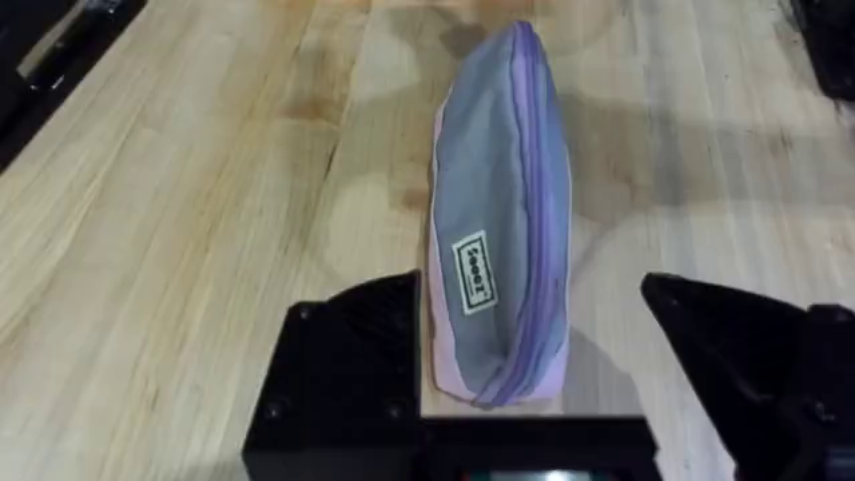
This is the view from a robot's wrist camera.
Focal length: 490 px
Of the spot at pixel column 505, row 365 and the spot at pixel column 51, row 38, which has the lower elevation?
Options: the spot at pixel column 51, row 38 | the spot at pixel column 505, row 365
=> the spot at pixel column 51, row 38
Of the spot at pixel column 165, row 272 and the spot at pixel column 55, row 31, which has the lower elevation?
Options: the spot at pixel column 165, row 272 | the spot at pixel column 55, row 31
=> the spot at pixel column 165, row 272
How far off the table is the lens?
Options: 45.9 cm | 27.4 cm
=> 27.4 cm
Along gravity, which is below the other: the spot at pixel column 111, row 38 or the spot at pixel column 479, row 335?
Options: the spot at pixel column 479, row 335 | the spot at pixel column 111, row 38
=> the spot at pixel column 111, row 38
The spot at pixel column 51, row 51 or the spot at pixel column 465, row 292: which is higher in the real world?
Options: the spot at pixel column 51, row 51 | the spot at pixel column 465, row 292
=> the spot at pixel column 465, row 292
